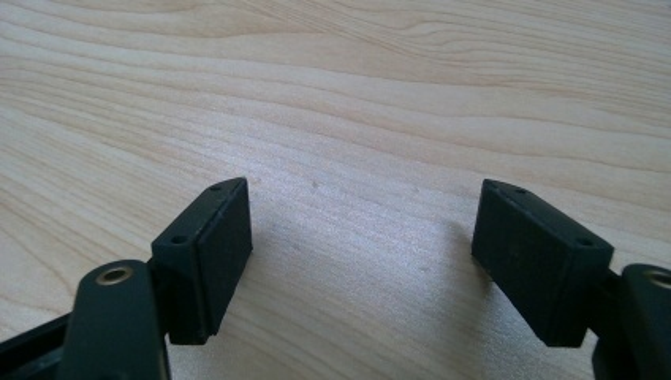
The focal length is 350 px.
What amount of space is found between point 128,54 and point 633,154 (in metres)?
0.26

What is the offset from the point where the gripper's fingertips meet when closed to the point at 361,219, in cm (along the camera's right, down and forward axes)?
(0.2, 0.6, 3.4)

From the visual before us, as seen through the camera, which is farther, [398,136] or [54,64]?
[54,64]

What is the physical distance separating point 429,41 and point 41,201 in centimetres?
20.9

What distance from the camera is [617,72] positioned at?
174 mm

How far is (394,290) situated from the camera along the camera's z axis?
0.438ft

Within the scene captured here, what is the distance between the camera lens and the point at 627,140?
0.16 meters

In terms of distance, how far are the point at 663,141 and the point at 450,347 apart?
13.8 centimetres

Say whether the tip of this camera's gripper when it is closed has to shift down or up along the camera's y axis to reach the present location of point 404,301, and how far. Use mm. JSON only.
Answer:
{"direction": "down", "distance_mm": 36}

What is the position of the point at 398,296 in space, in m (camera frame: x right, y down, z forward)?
(0.024, 0.041, 0.132)

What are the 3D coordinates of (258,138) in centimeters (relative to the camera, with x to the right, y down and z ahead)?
(-3.7, -2.5, 16.6)

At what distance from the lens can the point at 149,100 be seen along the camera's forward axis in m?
0.18

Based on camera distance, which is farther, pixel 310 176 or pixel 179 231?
pixel 310 176

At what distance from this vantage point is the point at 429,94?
0.17 metres

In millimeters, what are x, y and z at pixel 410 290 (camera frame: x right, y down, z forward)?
(29, 39, 133)

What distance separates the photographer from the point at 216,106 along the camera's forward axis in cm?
17.5

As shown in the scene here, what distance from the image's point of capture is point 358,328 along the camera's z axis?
128 mm

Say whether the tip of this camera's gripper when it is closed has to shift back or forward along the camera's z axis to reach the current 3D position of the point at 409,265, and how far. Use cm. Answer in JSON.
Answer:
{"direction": "forward", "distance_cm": 2.5}

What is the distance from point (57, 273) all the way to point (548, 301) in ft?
0.58

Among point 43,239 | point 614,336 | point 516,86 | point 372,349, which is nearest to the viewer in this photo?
point 614,336

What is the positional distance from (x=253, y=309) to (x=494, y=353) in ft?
0.30

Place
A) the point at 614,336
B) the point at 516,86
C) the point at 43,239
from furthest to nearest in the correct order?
the point at 516,86, the point at 43,239, the point at 614,336

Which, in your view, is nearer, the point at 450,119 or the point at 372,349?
the point at 372,349

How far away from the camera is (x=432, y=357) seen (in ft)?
0.40

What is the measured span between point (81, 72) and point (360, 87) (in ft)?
0.51

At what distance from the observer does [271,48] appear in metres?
0.19

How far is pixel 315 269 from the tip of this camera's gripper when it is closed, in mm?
40
